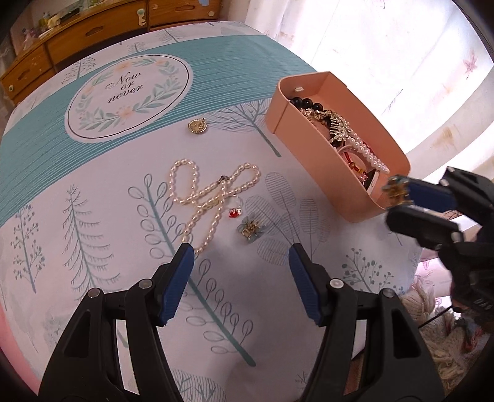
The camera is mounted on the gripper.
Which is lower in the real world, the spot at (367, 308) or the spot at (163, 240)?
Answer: spot at (163, 240)
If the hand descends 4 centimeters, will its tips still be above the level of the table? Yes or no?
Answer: No
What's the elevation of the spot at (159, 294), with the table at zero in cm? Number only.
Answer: 6.9
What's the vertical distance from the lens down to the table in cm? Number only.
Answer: 15.4
